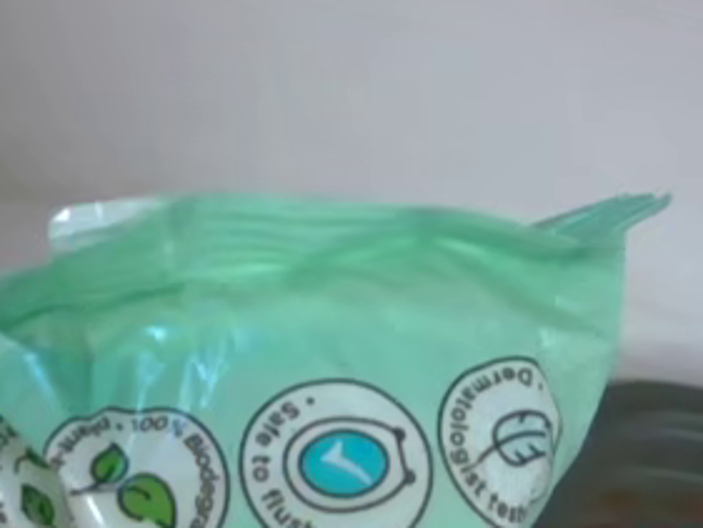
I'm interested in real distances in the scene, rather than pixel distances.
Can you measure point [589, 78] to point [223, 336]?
39.1 cm

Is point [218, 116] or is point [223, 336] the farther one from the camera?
Point [218, 116]

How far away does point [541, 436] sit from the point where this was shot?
7.6 cm

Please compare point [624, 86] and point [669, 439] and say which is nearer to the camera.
Point [669, 439]

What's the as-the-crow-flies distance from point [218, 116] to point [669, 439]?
30.8 cm

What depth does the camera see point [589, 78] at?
42.9 cm

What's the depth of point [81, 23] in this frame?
45.3 cm

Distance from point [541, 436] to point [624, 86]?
38.8 cm

